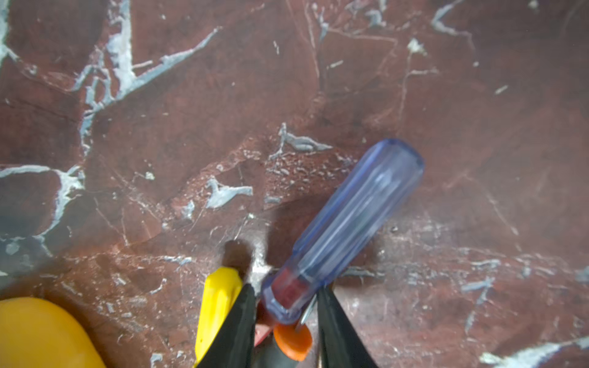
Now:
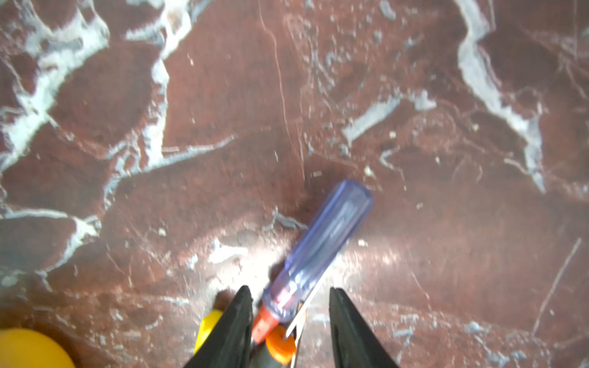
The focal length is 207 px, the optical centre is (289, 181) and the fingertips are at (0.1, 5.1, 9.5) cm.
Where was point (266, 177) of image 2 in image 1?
[265, 82]
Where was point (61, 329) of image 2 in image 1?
[68, 297]
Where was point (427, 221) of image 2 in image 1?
[515, 113]
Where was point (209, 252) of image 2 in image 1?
[206, 195]
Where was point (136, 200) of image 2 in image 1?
[116, 139]
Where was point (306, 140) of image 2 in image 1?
[316, 14]
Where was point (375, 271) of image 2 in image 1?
[432, 200]
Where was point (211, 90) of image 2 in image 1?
out of view
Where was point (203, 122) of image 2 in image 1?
[176, 15]
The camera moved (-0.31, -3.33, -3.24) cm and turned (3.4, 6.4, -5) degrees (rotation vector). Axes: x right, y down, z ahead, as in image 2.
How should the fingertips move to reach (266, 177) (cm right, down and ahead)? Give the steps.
Same point in image 1: (265, 82)
Lens distortion: small
Without the rotation = (265, 82) rotated by (-3.4, -6.4, 5) degrees = (250, 92)
Shift in y = 92 − 177 = -85 px
Pixels from centre = 92 − 181 = -89 px
Depth = (focal length × move down − pixels from centre × move ahead) ÷ shift = (207 × (-3.33) − (-89) × (-3.24)) ÷ (-85) = (-689.31 − 288.36) ÷ (-85) = -977.67 ÷ (-85) = 11.5 cm
Right of the camera = (x − centre x) × depth ÷ focal length = (266 − 289) × 11.5 ÷ 207 = -1.3 cm
Down from the camera = (y − centre y) × depth ÷ focal length = (177 − 181) × 11.5 ÷ 207 = -0.2 cm
Offset = (right, down, depth) − fingertips = (-1.3, -0.2, 11.5) − (0.1, 5.1, 9.5) = (-1.4, -5.3, 2.0) cm
Would closing now pinch that exact spot? no
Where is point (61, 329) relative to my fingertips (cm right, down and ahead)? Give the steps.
Same point in image 1: (68, 297)
Lens distortion: small
Without the rotation = (68, 297) rotated by (-3.4, -6.4, 5) degrees = (-11, 308)
Shift in x = -11 − 61 = -72 px
Pixels from centre = -11 − 289 = -300 px
Depth = (focal length × move right − pixels from centre × move ahead) ÷ shift = (207 × (-0.31) − (-300) × (-3.24)) ÷ (-72) = (-64.17 − 972) ÷ (-72) = -1036.17 ÷ (-72) = 14.4 cm
Right of the camera ≈ -15.9 cm
Down from the camera ≈ 9.7 cm
Offset = (right, down, depth) − fingertips = (-15.9, 9.7, 14.4) − (0.1, 5.1, 9.5) = (-16.0, 4.6, 4.9) cm
Would closing now pinch that exact spot? no
